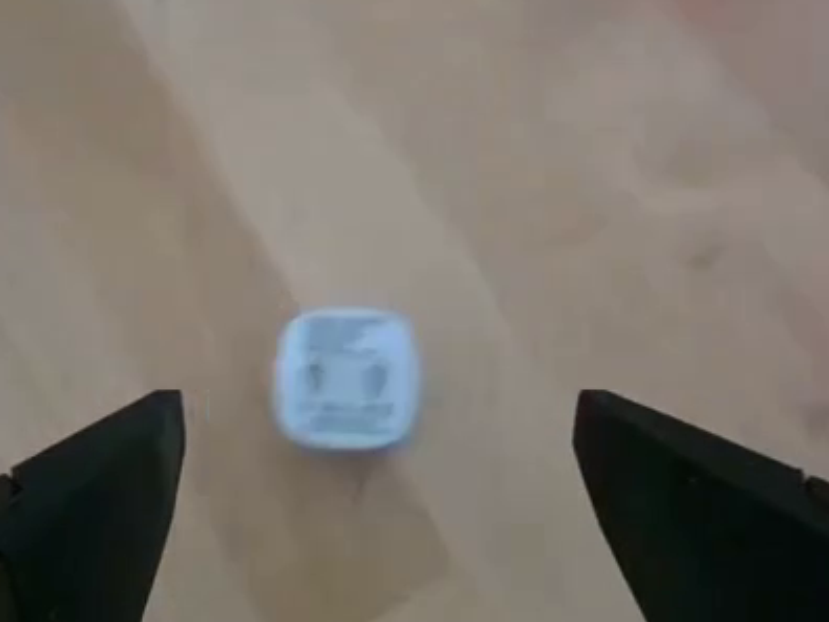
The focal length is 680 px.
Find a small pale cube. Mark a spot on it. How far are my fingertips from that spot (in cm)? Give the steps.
Where the fingertips would meet: at (380, 419), depth ≈ 10.9 cm
Small pale cube: at (350, 375), depth ≈ 17.1 cm
Forward = object depth − fingertip depth = 17.1 − 10.9 = 6.2 cm
Right of the fingertips ≈ -0.2 cm
Down from the fingertips ≈ 0.0 cm
Distance = √(forward² + right² + down²) = √(6.2² + (-0.2)² + 0.0²) = 6.2 cm
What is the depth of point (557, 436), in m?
0.170
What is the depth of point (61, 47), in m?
0.213
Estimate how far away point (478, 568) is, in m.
0.163
